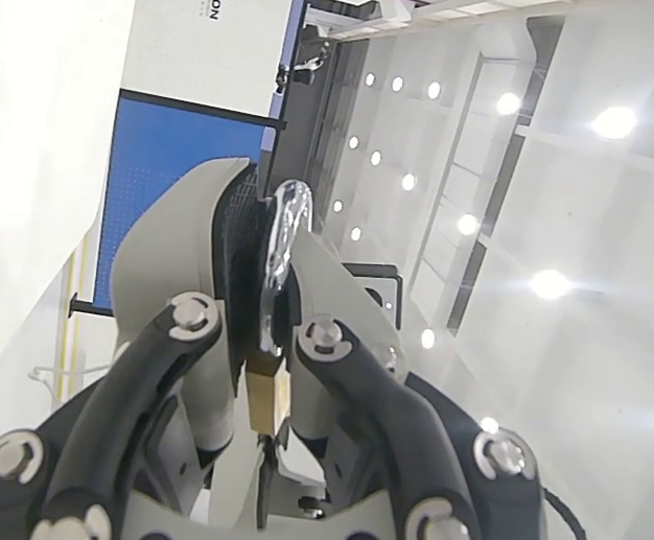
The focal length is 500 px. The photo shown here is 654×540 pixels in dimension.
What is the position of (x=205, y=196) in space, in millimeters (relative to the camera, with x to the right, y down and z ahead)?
(-26, -16, 105)

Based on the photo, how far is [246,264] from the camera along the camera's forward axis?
117mm

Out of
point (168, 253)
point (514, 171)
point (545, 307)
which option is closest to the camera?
point (168, 253)

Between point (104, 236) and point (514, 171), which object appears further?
point (514, 171)

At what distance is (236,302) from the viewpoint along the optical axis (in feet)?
0.382

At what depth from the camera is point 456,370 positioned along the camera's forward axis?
600.6 centimetres

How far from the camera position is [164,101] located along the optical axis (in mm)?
2874

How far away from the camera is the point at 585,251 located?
4.676m

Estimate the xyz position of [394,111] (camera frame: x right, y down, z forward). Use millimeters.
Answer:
(980, -2288, 7143)

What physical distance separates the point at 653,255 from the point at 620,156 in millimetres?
896

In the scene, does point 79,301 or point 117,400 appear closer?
point 117,400

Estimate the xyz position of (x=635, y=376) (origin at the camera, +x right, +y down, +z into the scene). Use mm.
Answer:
(2436, 836, 4250)

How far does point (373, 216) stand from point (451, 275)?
1708mm

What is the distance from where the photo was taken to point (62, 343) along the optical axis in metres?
3.254

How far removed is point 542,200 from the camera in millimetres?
5098

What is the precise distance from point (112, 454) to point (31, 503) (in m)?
0.012

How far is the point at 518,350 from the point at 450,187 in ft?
6.817

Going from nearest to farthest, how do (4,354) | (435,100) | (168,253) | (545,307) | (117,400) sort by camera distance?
(117,400) < (168,253) < (4,354) < (545,307) < (435,100)

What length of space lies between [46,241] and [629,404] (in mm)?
4789

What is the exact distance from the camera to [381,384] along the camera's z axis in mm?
87

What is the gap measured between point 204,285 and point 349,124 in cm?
780.9

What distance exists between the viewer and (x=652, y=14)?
417.3 cm

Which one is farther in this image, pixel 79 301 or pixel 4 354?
pixel 79 301
